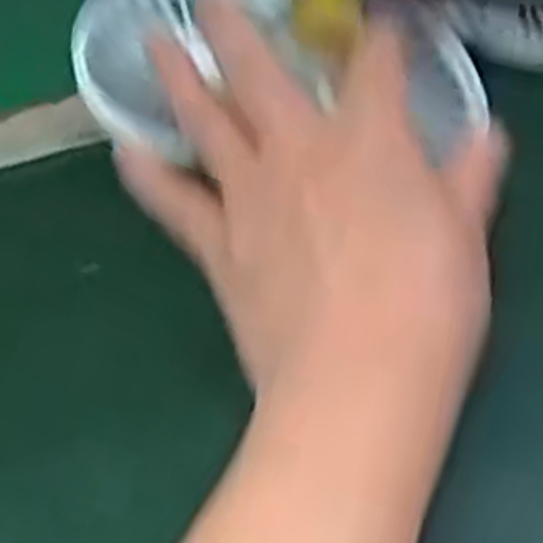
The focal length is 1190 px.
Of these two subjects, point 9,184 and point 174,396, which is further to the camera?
point 9,184

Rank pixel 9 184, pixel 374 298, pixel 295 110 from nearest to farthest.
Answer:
pixel 374 298
pixel 295 110
pixel 9 184

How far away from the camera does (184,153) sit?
1.227ft

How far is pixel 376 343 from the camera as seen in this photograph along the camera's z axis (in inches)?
12.57

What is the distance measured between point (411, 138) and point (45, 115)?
154 millimetres

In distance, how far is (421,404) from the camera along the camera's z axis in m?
0.316

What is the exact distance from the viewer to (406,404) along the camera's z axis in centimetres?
31.6

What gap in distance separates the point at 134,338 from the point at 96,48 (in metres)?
0.113

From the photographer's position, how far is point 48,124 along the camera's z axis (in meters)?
0.431

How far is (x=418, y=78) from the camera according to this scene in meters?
0.420

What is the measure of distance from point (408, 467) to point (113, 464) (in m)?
0.082

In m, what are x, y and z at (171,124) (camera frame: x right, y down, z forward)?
(-0.032, -0.047, 0.380)

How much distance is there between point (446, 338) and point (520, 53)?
14.1cm

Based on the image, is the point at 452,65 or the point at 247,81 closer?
the point at 247,81

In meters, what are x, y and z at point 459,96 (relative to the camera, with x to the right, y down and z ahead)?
(0.065, -0.061, 0.408)

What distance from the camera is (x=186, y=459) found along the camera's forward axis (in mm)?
331

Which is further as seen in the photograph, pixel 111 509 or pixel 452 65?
pixel 452 65

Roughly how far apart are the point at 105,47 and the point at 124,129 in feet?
0.117

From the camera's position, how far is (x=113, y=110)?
0.396 meters

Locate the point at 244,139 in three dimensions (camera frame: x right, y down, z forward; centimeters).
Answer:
(-0.8, -4.0, 35.8)

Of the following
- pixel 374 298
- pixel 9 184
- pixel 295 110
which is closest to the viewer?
pixel 374 298

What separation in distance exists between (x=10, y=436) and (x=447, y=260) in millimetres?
132

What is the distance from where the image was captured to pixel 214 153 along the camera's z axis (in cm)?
36.5
